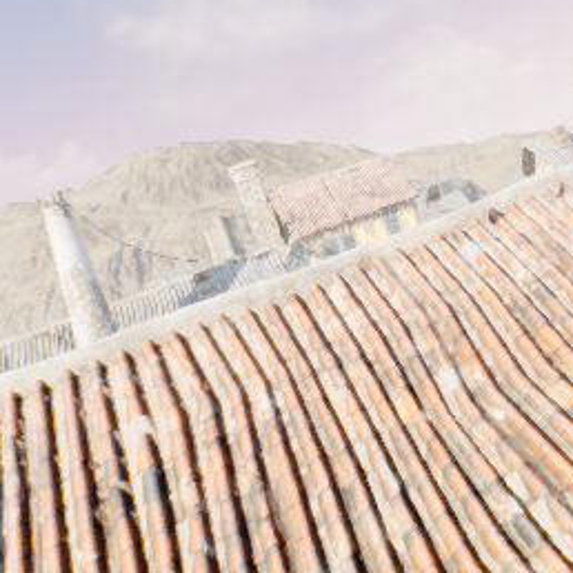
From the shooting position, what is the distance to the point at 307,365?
5035 millimetres

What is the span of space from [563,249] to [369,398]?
6.65 feet

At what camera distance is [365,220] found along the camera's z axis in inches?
1395

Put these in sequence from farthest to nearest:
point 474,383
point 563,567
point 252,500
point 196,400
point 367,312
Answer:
1. point 367,312
2. point 196,400
3. point 474,383
4. point 252,500
5. point 563,567

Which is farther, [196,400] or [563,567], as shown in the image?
[196,400]

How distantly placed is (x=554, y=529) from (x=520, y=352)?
1283 mm

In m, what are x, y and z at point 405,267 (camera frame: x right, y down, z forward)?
(0.97, -0.16, 5.64)

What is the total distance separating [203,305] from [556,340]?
8.59 ft

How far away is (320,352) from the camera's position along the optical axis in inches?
202

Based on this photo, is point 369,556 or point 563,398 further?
point 563,398

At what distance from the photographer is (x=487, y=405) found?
454cm

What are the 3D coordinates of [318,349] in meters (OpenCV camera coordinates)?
(0.26, 0.43, 5.15)

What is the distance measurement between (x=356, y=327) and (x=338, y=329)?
0.46 feet

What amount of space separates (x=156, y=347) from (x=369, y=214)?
30388 mm

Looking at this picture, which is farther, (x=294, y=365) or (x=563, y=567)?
(x=294, y=365)

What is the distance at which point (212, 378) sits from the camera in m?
5.18

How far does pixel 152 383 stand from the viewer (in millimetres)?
5224

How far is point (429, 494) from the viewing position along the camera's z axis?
4.14 meters

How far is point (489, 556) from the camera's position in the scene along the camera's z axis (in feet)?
12.6

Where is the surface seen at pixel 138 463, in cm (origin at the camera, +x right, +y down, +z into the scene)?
(-87, 106, 474)

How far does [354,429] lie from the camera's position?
4.62 meters

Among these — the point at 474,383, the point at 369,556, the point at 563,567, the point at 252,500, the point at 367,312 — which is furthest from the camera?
the point at 367,312

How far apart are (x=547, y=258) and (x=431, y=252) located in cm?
93
